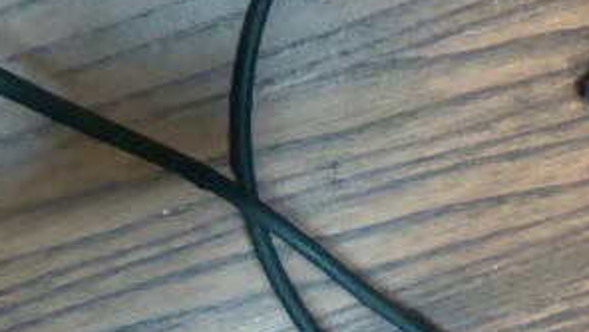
1. How far is point (x=339, y=82) away from point (x=6, y=211)?
[A] 201 mm
[B] 333 mm
[C] 121 mm
[D] 73 mm
[D] 73 mm
2. Where along the depth axis is point (x=184, y=195), counting from the camera?
[A] 65 mm
[B] 137 mm
[C] 287 mm
[D] 31 mm
[B] 137 mm
3. What's the z-distance of point (x=327, y=285) from the camera?
[A] 251 mm
[B] 85 mm
[C] 146 mm
[D] 432 mm
[C] 146 mm
4. Using depth, how far is point (x=327, y=285) from point (x=568, y=315)?
[A] 63 mm
[B] 119 mm
[A] 63 mm
5. Can you tell how far point (x=329, y=315) is from the camera?
[A] 67 mm
[B] 46 mm
[C] 99 mm
[D] 147 mm
[D] 147 mm
